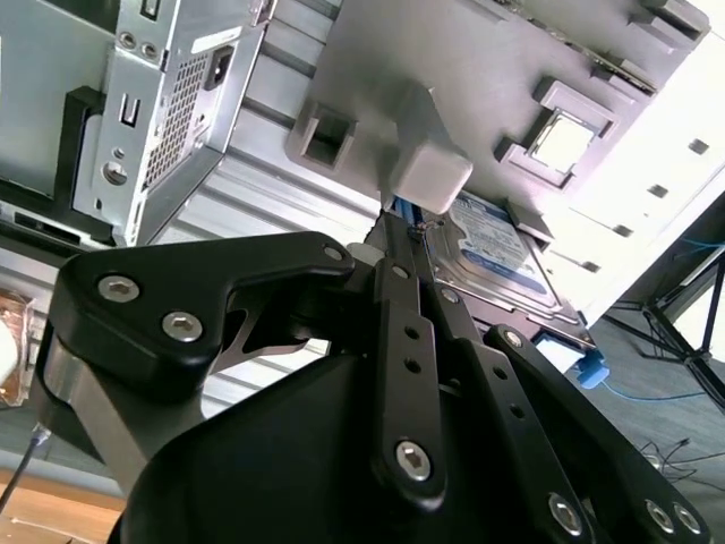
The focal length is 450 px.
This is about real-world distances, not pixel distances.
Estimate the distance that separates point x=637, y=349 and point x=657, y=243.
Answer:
1369 mm.
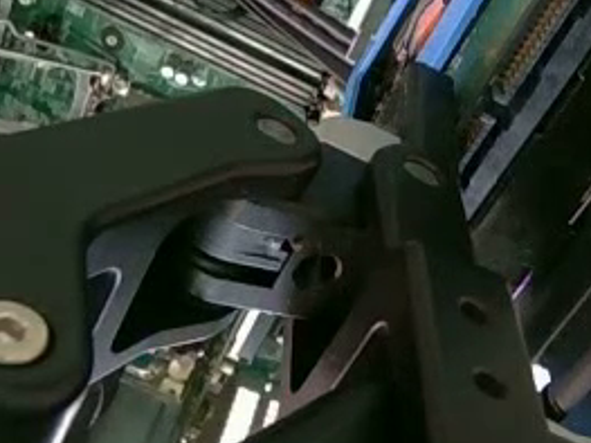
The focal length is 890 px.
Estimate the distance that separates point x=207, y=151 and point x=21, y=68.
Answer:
386 mm.
